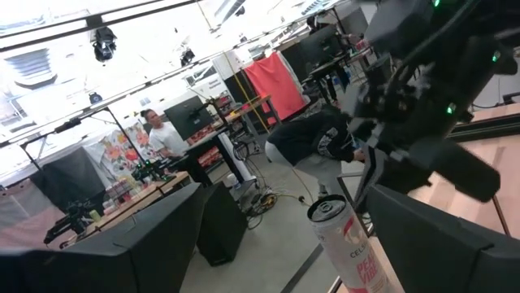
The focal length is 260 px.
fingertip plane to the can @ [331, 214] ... 7.2 inches
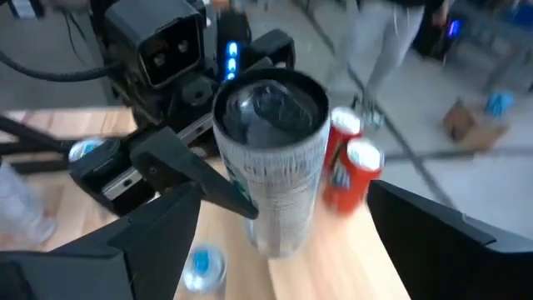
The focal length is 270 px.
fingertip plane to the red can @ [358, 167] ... 9.7 inches
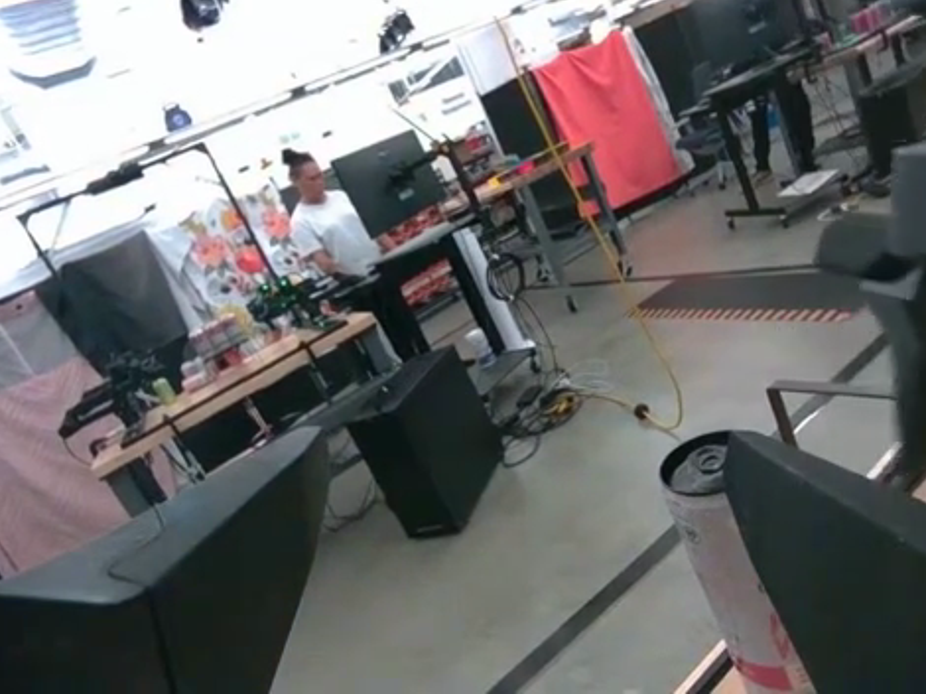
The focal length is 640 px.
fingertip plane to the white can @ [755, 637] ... 6.2 inches
